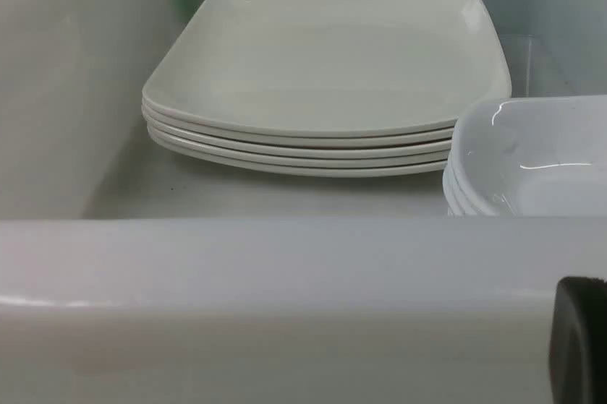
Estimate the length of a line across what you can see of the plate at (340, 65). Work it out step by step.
True size: about 23.6 cm
Edges: (163, 61), (506, 63)
Size in pixels = sqrt((506 - 163)^2 + (63 - 61)^2) = 343 px
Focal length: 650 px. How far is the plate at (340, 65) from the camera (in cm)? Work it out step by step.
Distance = focal length * true size / size in pixels = 650 * 23.6 / 343 = 44.7 cm
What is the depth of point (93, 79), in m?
0.419
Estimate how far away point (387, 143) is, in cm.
37.6
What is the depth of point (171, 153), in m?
0.449
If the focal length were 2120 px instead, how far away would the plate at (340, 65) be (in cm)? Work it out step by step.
Distance = focal length * true size / size in pixels = 2120 * 23.6 / 343 = 145.9 cm
